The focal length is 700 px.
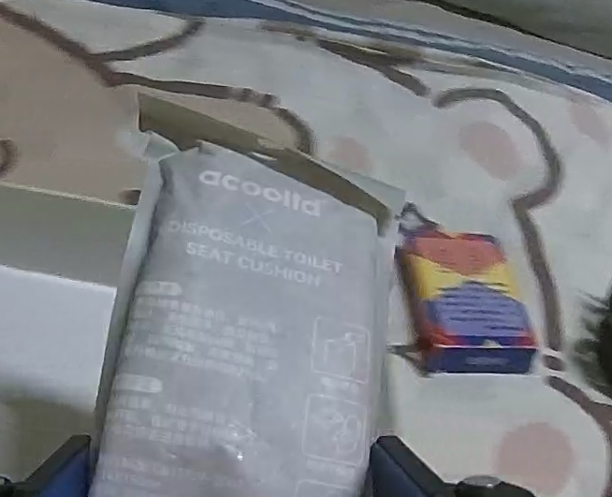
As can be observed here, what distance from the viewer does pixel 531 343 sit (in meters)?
0.35

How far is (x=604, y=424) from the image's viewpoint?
0.34 meters

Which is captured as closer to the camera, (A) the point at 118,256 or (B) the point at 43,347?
(B) the point at 43,347

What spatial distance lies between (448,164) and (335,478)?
34.8 cm

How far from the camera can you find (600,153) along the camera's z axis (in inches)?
19.33

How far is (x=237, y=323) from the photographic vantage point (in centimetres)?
14.5

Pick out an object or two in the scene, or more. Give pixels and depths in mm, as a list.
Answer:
- colourful small box [467, 303]: 367 mm
- cartoon bedsheet [518, 130]: 483 mm

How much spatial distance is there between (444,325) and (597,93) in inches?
13.12

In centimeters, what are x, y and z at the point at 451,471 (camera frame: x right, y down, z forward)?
(6.9, 10.2, 30.7)

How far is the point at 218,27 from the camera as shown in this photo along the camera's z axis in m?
0.49

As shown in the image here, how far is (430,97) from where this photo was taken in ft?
1.59

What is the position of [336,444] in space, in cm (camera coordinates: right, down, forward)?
(0.7, 4.0, 13.9)

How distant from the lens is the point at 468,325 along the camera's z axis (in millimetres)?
357

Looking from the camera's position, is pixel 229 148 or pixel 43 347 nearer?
pixel 229 148

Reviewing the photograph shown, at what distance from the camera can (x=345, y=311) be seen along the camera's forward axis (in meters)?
0.16

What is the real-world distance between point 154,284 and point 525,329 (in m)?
0.27

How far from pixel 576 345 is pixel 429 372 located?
10.1cm

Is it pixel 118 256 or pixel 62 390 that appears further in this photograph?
pixel 118 256
